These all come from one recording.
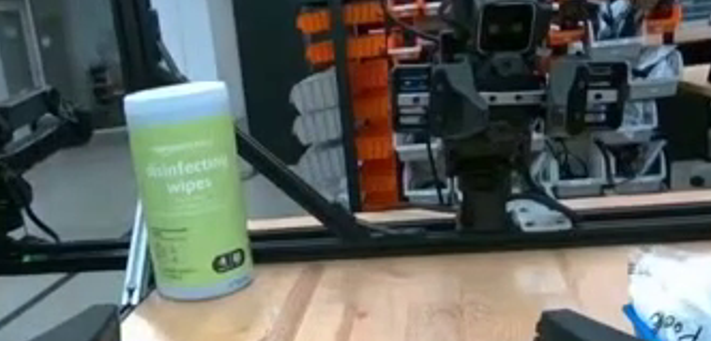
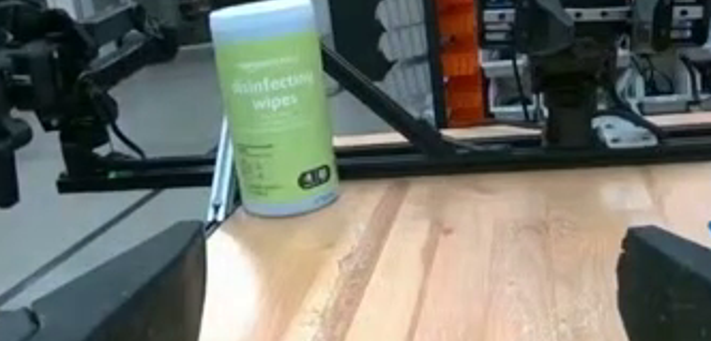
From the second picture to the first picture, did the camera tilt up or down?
up
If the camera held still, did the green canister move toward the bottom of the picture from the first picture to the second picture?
no
